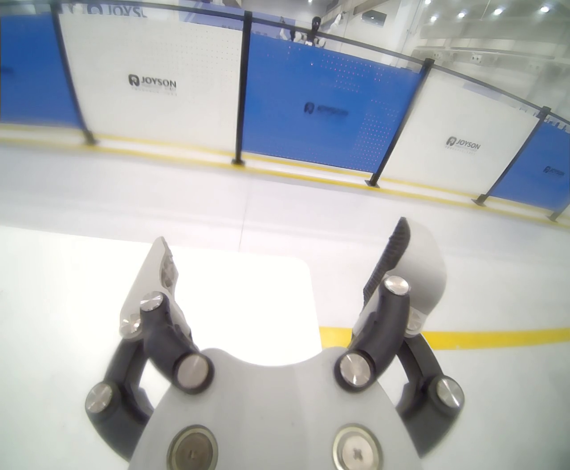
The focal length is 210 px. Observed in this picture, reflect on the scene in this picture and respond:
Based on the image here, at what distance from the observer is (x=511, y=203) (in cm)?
250.8

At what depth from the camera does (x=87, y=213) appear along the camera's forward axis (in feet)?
4.412

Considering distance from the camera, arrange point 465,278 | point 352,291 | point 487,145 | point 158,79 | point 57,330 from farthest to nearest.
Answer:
point 487,145, point 158,79, point 465,278, point 352,291, point 57,330

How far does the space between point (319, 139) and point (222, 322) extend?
199.3 centimetres

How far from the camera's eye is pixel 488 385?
0.941 metres

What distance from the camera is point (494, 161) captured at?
2.188 m

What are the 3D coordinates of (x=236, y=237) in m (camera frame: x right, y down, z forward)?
(-0.288, 0.084, 1.393)

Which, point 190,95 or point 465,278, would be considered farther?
point 190,95

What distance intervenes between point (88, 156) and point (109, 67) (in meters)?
0.759

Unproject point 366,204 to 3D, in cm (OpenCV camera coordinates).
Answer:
(78.0, -17.7, 193.2)

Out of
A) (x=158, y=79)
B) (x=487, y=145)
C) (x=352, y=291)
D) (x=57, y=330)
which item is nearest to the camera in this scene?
(x=57, y=330)

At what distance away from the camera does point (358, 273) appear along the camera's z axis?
1.336 metres

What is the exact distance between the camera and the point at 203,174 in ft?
6.083

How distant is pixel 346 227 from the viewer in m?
1.655

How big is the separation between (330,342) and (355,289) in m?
0.354

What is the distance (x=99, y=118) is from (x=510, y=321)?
3587mm

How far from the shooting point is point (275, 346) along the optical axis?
0.350 meters

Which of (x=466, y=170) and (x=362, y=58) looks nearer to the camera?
(x=362, y=58)

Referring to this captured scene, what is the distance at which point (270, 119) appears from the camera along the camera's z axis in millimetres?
1922

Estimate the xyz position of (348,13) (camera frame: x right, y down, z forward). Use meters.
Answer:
(0.558, -1.717, 1.635)

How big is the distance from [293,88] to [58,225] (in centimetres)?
193.5

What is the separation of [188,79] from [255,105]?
571 millimetres

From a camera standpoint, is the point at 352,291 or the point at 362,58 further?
the point at 362,58
